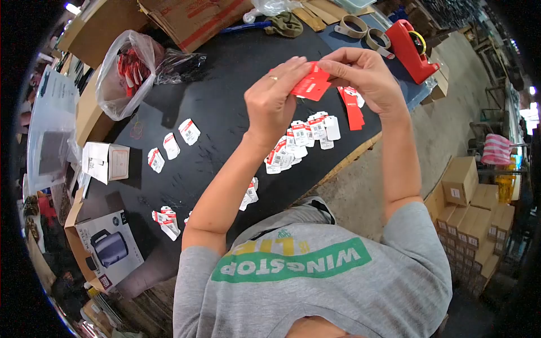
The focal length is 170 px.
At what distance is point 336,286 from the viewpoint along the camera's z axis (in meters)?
0.17

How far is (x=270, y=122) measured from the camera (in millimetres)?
212

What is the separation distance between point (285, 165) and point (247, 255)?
8.70 inches

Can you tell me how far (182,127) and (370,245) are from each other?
476 mm

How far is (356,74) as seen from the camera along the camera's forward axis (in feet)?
0.57

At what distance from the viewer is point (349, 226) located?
1.22 metres

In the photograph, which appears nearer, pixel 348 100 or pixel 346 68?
pixel 346 68

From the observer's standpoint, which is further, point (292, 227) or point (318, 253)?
point (292, 227)

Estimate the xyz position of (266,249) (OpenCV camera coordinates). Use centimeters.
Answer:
(-2.1, 12.7, 24.5)

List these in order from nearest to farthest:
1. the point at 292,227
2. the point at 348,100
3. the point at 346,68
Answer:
the point at 346,68 → the point at 292,227 → the point at 348,100

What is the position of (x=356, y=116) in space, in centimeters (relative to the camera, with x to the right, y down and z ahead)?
(18.5, -12.2, 38.0)

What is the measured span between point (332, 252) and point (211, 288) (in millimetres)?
176

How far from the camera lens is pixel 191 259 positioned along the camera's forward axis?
0.662 feet

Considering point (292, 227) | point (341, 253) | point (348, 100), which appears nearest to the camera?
point (341, 253)

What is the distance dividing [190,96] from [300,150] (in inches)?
12.56

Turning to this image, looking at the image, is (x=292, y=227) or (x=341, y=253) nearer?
(x=341, y=253)

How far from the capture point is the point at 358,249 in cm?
21.2

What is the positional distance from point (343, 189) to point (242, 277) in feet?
3.69

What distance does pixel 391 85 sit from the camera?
0.17m

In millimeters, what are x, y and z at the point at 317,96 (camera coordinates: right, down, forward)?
(42, -81, 184)

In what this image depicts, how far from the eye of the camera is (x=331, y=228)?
26.7 centimetres

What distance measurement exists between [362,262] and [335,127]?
0.30 m

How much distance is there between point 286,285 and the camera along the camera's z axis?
18.0 cm
